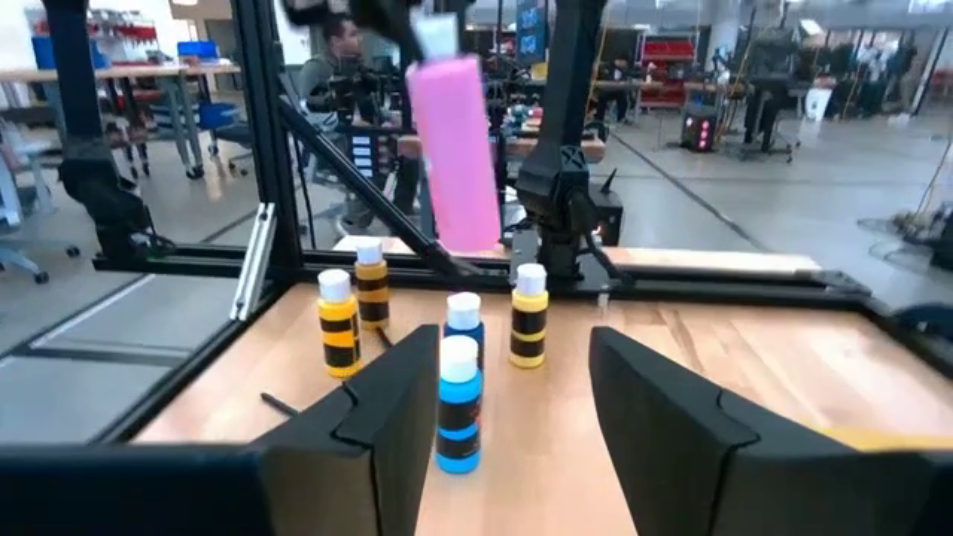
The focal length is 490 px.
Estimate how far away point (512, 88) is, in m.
1.958
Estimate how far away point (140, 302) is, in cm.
239.0
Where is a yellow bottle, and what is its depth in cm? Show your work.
Location: (530, 297)
Endpoints: (527, 367), (531, 264)
Apparent span = √((531 − 527)² + (367 − 264)²) = 103 px
Physical span ≈ 10.2 cm
Distance = focal length × physical span ÷ apparent span = 490 × 10.2 ÷ 103 = 48.5 cm
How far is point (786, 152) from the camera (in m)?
5.340
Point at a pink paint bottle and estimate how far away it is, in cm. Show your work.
Location: (444, 88)
Endpoints: (420, 137), (485, 128)
Apparent span = √((485 − 420)² + (137 − 128)²) = 66 px
Physical span ≈ 4.5 cm
Distance = focal length × physical span ÷ apparent span = 490 × 4.5 ÷ 66 = 33.4 cm
